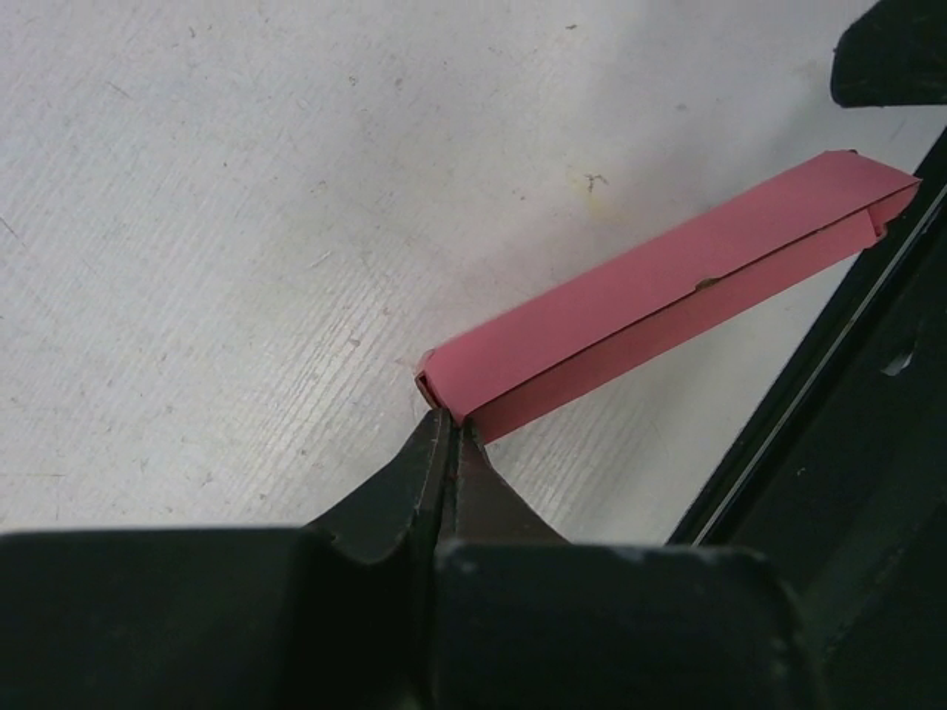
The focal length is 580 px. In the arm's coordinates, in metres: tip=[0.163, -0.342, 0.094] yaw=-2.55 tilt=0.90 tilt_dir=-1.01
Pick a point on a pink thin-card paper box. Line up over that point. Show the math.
Pink thin-card paper box: at (554, 348)
Going straight down, the gripper lands at: (451, 407)
Error right in the picture: about 0.025 m
Error up in the picture: about 0.022 m
Picture right, in the arm's axes = (cos(yaw), sin(yaw)) = (cos(-2.55), sin(-2.55)) = (-0.830, -0.558)
Picture up, in the arm's axes = (-sin(yaw), cos(yaw)) = (0.558, -0.830)
Move = error right * picture right + error up * picture up = 0.025 * (-0.830, -0.558) + 0.022 * (0.558, -0.830) = (-0.008, -0.032) m
Goal = tip + move = (0.163, -0.342) + (-0.008, -0.032) = (0.155, -0.374) m
Length of the move = sqrt((-0.008)^2 + (-0.032)^2) = 0.033 m
Lined up before the move (within 0.02 m)? 0.033 >= 0.02, so no
